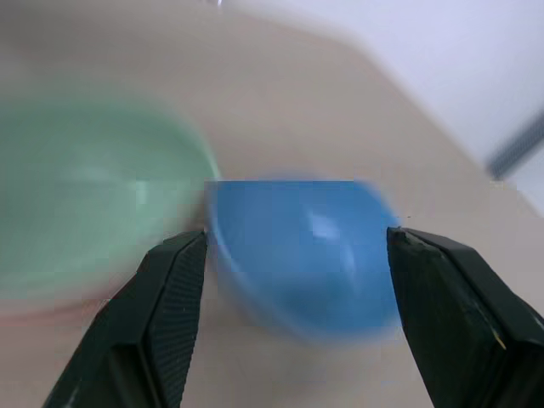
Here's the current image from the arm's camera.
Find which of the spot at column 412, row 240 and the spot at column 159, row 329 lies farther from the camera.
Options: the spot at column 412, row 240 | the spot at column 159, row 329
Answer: the spot at column 412, row 240
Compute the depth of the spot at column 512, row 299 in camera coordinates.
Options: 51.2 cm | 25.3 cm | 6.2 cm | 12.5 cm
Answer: 6.2 cm
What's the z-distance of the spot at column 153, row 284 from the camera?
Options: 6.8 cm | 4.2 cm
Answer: 6.8 cm
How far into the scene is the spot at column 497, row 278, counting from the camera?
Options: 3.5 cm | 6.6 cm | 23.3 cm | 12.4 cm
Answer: 6.6 cm
